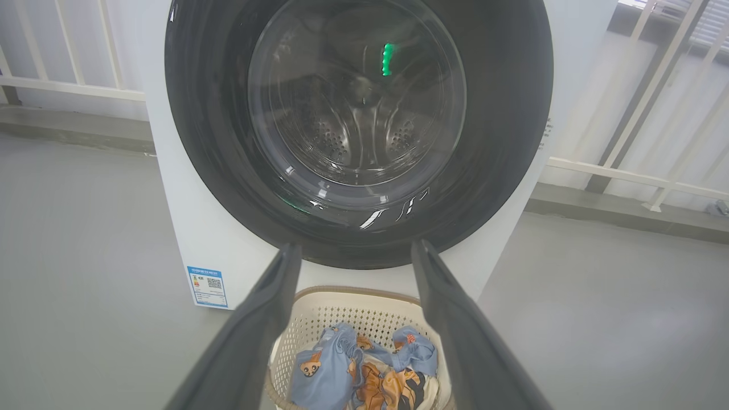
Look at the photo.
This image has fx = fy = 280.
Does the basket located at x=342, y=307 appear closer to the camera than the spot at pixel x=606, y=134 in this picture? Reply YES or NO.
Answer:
YES
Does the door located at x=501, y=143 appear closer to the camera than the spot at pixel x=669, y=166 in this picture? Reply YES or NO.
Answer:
YES
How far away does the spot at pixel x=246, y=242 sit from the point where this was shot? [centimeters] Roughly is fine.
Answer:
51 centimeters
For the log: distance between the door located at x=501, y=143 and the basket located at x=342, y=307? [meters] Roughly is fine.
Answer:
0.42 meters
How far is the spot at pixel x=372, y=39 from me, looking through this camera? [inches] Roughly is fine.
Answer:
14 inches
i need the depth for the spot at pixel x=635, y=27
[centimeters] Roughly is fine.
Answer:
110 centimeters
